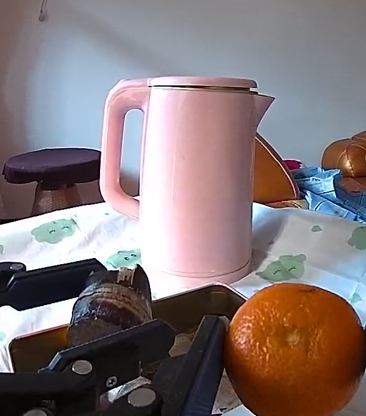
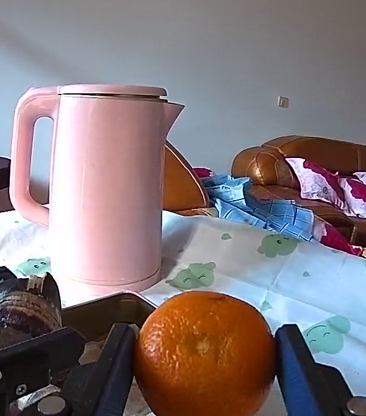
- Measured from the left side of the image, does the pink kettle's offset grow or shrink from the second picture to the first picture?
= grow
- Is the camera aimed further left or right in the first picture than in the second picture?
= left
